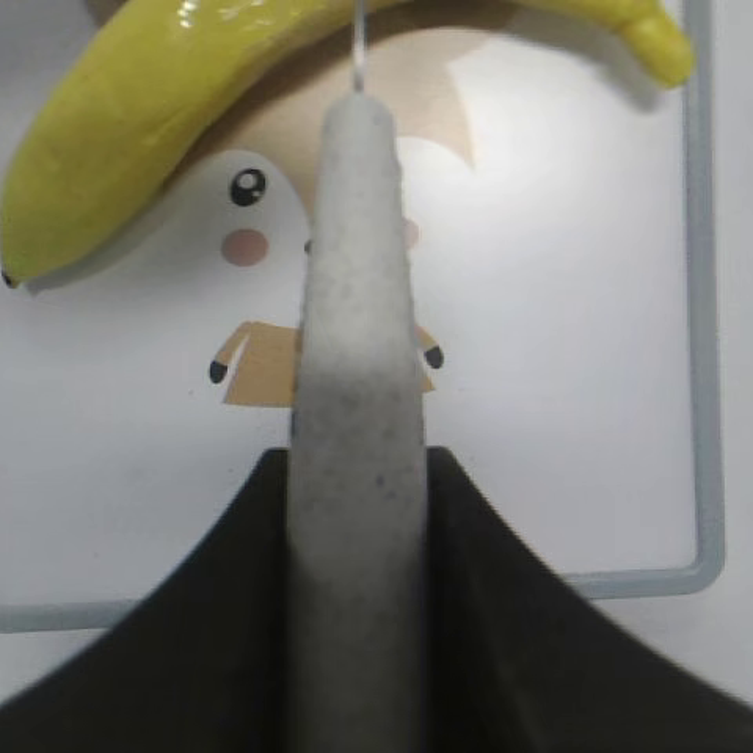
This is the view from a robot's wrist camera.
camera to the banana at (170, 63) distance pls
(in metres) 0.191
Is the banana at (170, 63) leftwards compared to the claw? Yes
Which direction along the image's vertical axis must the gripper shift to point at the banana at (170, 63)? up
